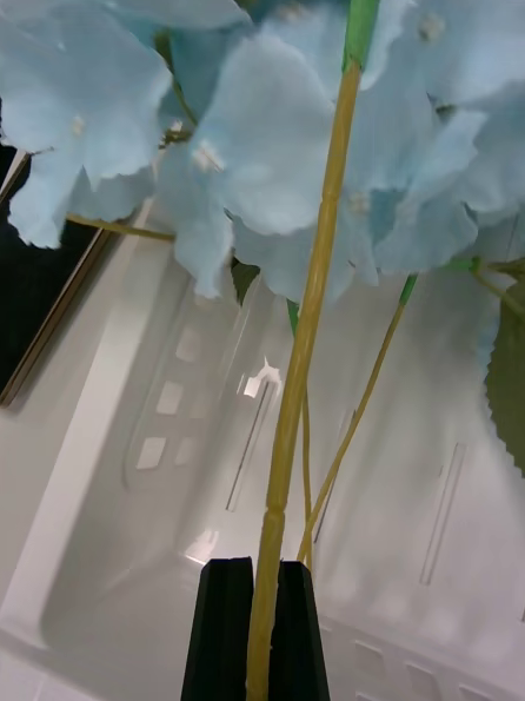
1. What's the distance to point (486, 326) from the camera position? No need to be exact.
249 millimeters.
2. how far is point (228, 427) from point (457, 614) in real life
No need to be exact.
150 millimeters.
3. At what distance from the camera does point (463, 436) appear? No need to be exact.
244 millimeters.
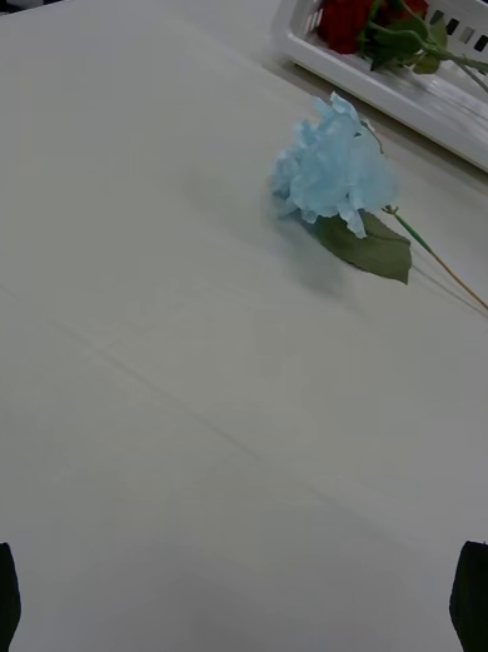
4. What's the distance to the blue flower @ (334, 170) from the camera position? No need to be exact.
376 millimeters.
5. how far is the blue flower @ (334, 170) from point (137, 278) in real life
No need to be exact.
173 millimeters.
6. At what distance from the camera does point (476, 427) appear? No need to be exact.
346 millimeters.
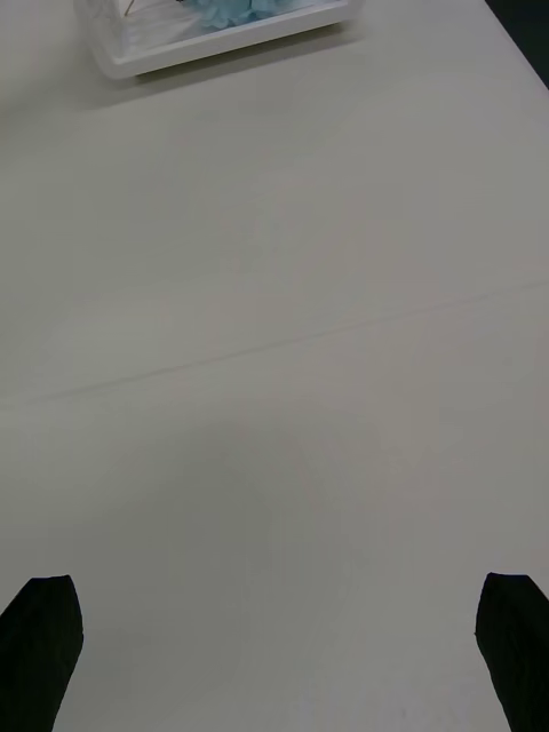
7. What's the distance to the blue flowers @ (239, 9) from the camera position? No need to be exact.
601 millimeters.
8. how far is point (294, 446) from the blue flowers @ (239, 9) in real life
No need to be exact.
594 millimeters.
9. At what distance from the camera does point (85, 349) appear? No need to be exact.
462 millimeters.
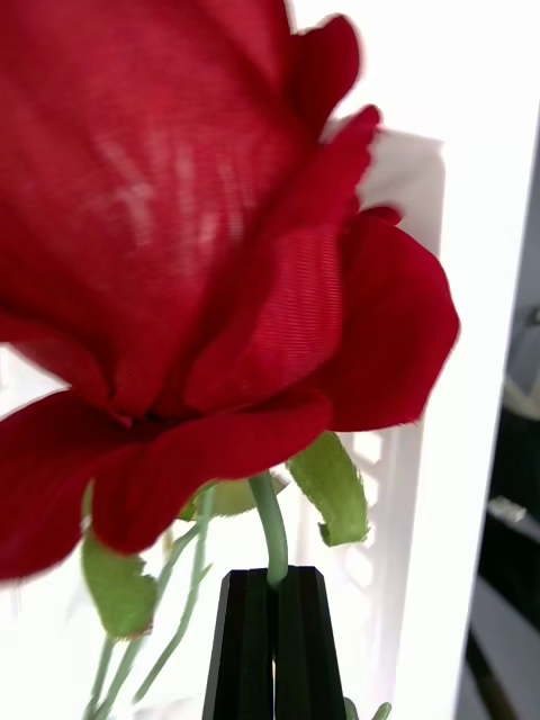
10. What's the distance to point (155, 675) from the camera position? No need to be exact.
290 millimeters.
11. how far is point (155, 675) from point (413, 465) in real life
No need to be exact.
226 millimeters.
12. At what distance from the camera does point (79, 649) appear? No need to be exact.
275 millimeters.
